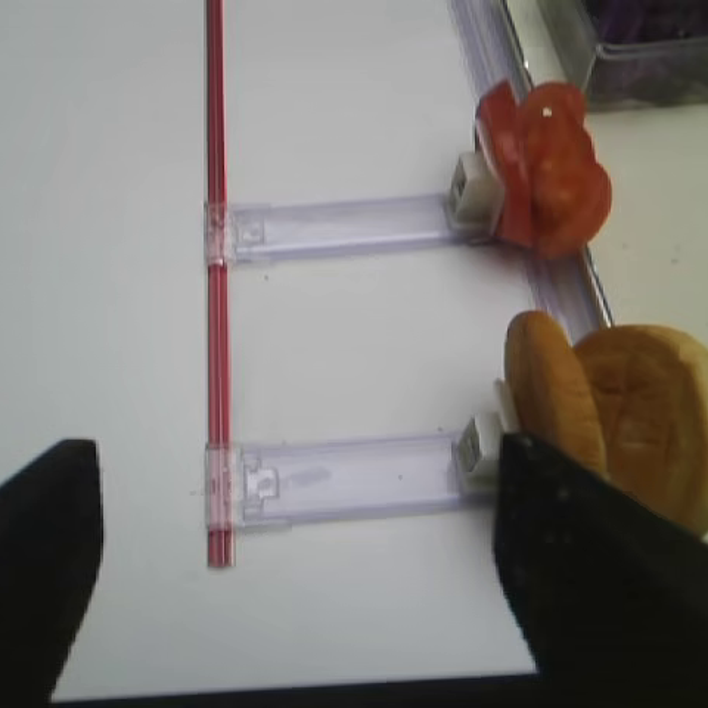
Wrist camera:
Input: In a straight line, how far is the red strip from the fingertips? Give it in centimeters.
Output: 25.2 cm.
